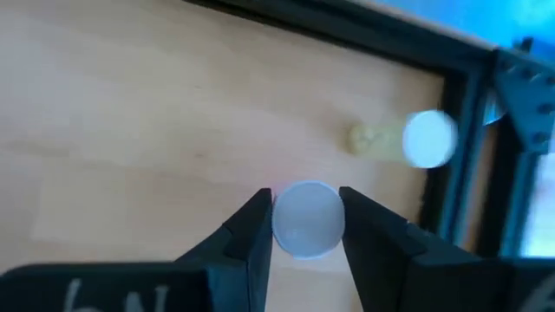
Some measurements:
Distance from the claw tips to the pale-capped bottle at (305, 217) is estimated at 0.015 meters.
